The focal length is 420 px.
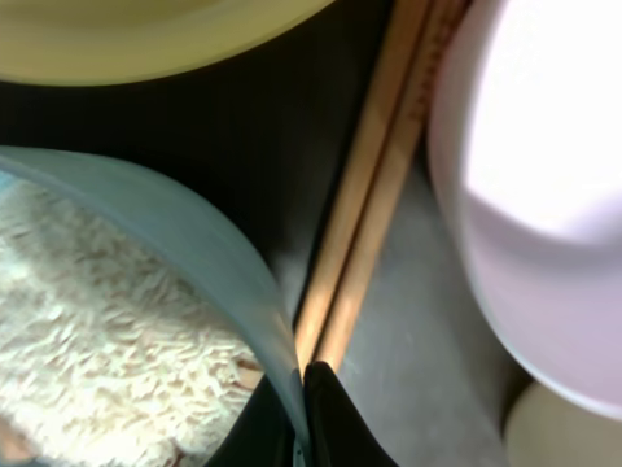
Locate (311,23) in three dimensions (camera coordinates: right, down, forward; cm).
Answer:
(0.0, -5.2, 10.4)

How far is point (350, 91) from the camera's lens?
110mm

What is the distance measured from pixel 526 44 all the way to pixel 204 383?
4.92 inches

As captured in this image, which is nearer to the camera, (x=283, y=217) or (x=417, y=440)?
(x=283, y=217)

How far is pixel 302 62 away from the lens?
0.349ft

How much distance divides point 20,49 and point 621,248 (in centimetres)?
16.6

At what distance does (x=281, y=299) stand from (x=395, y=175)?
48 mm

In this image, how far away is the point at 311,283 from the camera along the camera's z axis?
126 millimetres

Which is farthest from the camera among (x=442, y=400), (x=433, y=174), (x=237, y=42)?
(x=442, y=400)

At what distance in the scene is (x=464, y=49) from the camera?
0.10 metres

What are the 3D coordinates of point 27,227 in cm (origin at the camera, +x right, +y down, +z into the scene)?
(-7.7, -0.2, 11.1)

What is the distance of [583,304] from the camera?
11.7cm

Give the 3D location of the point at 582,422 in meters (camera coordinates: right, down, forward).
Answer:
(0.076, 0.053, 0.120)

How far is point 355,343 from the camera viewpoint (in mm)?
135

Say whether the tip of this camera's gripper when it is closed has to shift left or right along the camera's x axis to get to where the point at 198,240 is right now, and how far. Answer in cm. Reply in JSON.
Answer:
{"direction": "left", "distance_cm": 2.0}

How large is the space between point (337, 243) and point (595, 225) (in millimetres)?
77

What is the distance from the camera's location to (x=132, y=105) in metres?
0.11

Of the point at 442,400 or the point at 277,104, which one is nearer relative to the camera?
the point at 277,104

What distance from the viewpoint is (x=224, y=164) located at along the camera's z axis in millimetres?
113

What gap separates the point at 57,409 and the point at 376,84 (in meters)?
0.13

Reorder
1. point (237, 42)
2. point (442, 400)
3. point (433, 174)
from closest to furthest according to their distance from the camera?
1. point (237, 42)
2. point (433, 174)
3. point (442, 400)

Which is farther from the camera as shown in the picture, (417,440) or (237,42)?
(417,440)

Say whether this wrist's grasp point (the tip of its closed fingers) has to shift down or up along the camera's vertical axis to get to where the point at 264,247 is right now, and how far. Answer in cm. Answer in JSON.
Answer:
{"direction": "up", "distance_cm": 3.0}

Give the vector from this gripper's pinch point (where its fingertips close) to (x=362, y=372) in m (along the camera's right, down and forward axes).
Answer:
(0.021, 0.012, 0.044)

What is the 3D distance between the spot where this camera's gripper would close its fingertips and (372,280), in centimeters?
4.5

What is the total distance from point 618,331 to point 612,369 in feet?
0.05

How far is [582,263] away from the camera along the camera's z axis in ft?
0.42
